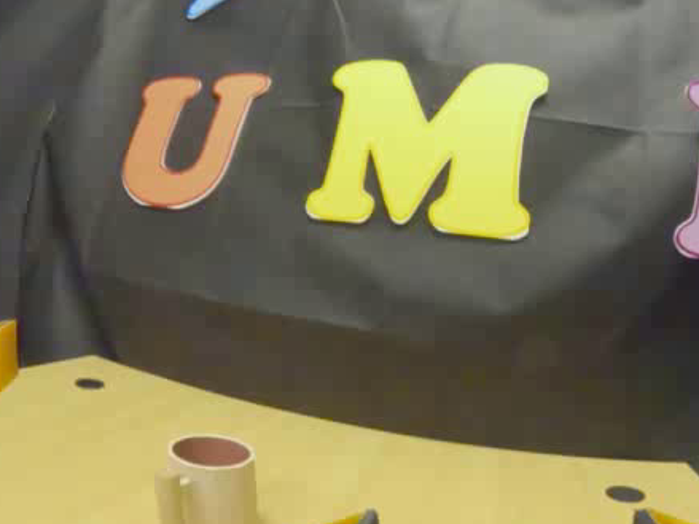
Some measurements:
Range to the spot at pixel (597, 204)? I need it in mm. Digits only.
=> 671
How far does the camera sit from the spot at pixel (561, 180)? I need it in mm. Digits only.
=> 705
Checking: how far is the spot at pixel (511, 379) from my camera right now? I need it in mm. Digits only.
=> 718
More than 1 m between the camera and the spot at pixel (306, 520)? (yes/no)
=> no
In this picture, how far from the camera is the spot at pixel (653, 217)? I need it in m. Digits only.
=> 0.627
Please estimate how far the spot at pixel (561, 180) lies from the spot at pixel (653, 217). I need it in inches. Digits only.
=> 6.0
